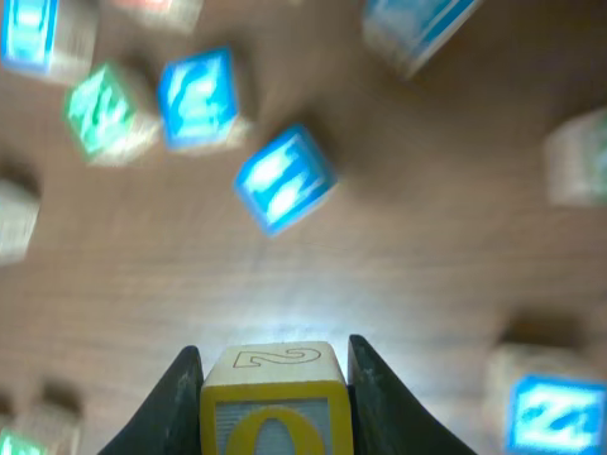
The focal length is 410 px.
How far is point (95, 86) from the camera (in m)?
0.19
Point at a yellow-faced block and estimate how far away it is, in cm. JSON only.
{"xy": [273, 398], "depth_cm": 8.1}
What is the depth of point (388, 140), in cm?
19.1
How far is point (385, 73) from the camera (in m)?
0.19
